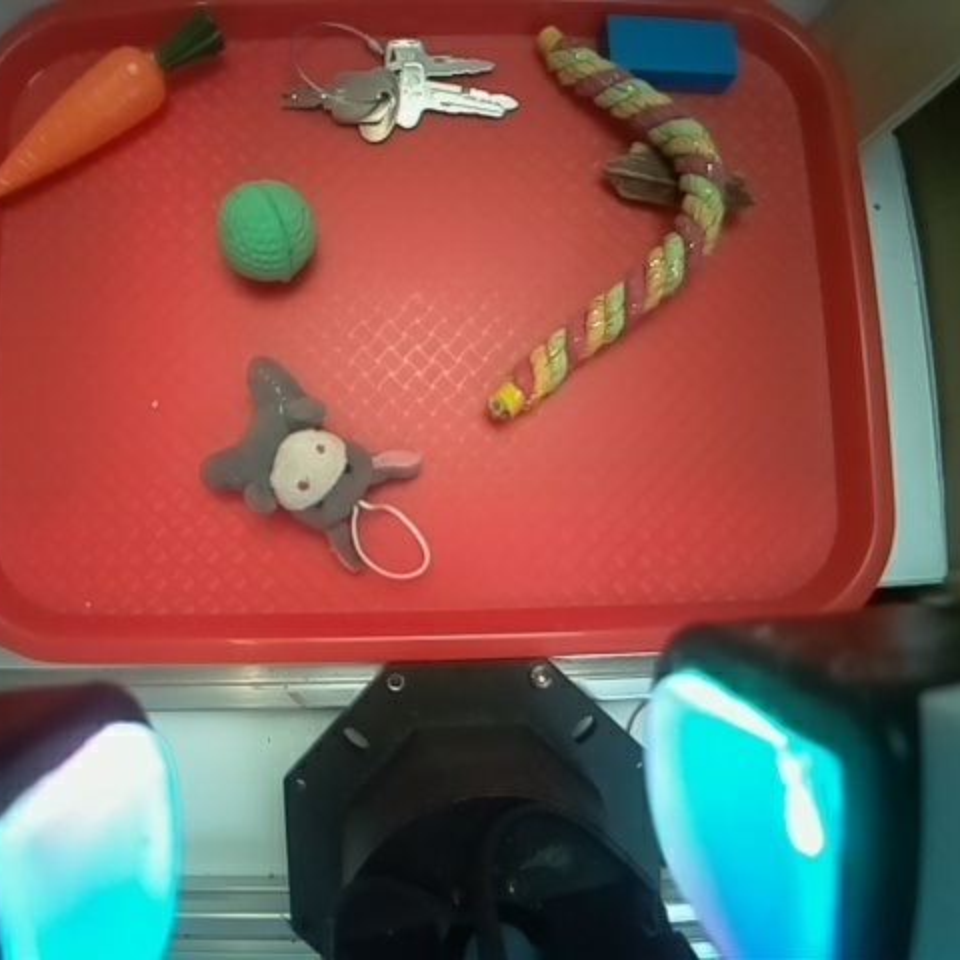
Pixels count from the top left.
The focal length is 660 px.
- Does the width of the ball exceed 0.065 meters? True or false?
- false
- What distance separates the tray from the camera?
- 0.274 meters
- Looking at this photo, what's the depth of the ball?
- 0.251 meters
